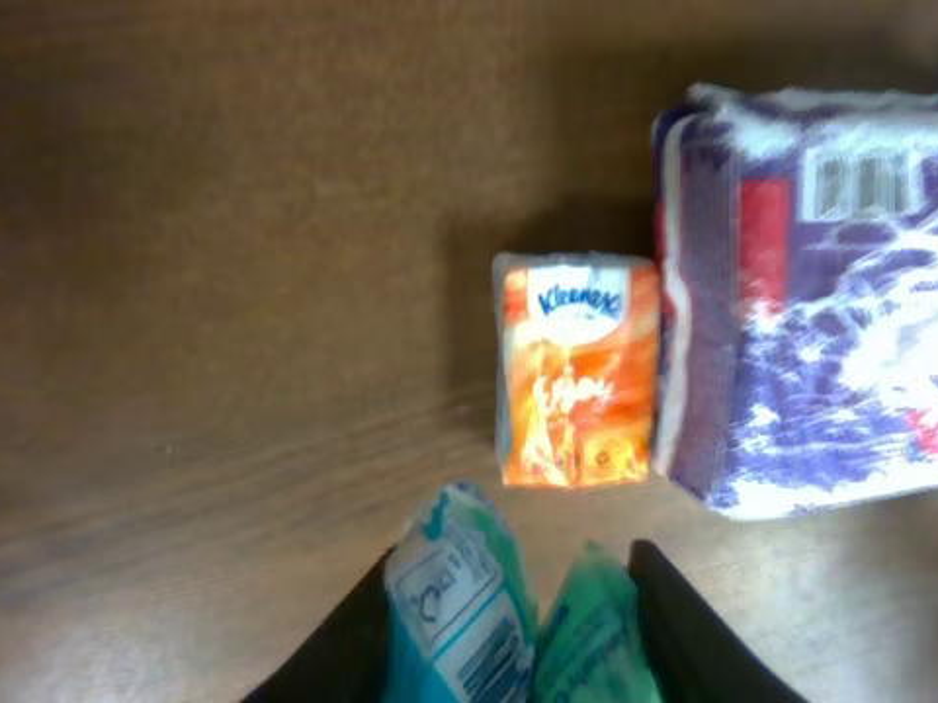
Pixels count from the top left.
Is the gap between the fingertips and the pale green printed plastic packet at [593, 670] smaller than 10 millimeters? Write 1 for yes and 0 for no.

0

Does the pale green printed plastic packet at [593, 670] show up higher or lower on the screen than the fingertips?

lower

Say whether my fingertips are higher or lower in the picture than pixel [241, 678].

higher

